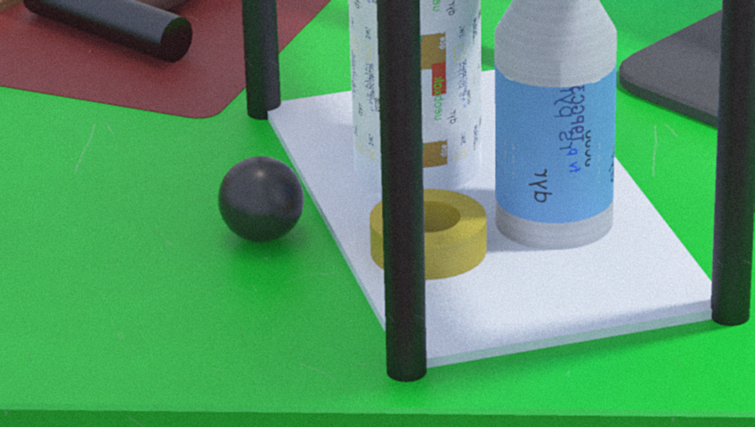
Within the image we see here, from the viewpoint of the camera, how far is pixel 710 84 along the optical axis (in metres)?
1.515

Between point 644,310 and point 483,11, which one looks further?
point 483,11

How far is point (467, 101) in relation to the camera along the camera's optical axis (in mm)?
1413

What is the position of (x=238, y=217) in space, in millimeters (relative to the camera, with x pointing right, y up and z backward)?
(-68, -2, -1374)

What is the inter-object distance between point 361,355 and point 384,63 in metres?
0.162

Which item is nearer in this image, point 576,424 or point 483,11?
point 576,424

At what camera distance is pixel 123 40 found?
1.581 meters

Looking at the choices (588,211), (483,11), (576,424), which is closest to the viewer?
(576,424)

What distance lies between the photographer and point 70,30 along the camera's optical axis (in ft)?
5.301

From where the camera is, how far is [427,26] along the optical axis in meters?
1.380

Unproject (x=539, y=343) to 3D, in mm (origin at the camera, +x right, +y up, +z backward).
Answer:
(75, -60, -1301)

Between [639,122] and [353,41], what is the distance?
181mm

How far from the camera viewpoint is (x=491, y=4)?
5.366 feet

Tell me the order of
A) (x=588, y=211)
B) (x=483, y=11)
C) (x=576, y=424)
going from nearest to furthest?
1. (x=576, y=424)
2. (x=588, y=211)
3. (x=483, y=11)

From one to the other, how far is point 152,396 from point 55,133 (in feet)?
0.890

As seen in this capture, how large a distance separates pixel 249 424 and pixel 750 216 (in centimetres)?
24.8

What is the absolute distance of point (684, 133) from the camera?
148.7 centimetres

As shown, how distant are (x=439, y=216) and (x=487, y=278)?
0.163 feet

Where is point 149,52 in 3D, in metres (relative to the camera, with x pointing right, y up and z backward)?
(-0.128, 0.090, -1.572)

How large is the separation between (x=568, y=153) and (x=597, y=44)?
56 millimetres

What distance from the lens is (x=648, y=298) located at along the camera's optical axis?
4.362ft

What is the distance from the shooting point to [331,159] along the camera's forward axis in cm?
146.0
